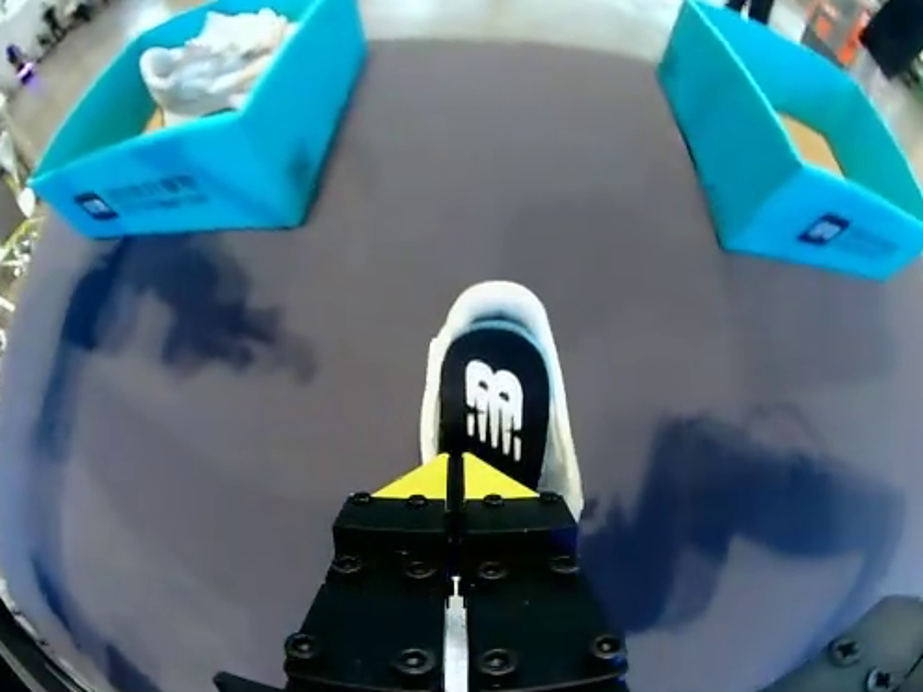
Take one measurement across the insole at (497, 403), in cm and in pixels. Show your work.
True span ≈ 5.5 cm
Edge pixels: (441, 399), (548, 408)
Apparent span = √((548 − 441)² + (408 − 399)²) = 107 px
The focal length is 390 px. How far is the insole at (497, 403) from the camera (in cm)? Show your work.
Depth = focal length × true span ÷ apparent span = 390 × 5.5 ÷ 107 = 20.0 cm
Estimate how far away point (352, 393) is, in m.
0.286
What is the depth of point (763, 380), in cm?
27.9
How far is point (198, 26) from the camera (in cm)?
34.4
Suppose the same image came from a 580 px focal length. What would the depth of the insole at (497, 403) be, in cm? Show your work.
Depth = focal length × true span ÷ apparent span = 580 × 5.5 ÷ 107 = 29.8 cm
